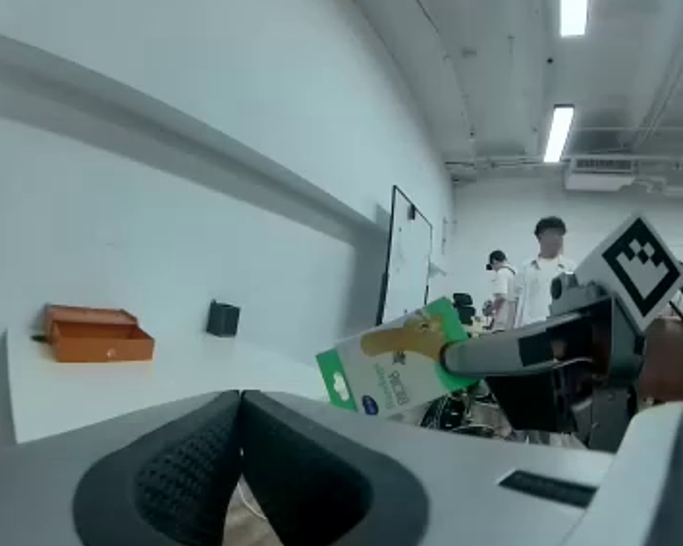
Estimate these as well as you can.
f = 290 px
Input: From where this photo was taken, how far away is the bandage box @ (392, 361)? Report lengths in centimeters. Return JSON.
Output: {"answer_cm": 25.6}
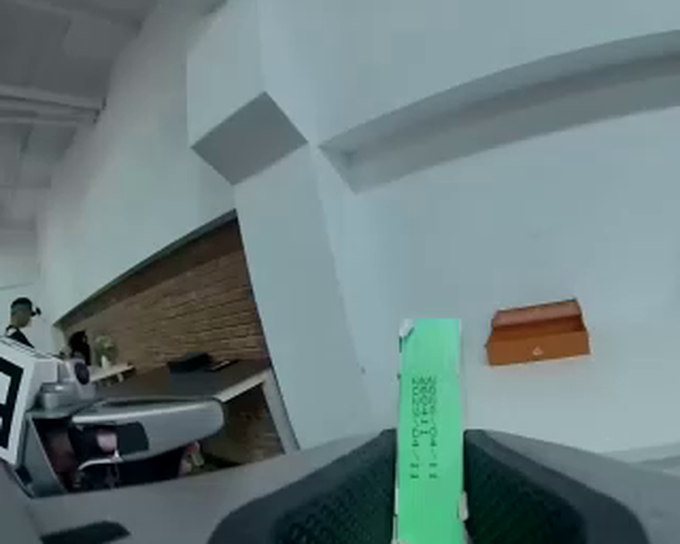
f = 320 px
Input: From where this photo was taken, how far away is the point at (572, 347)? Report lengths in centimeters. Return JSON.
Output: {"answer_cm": 64.2}
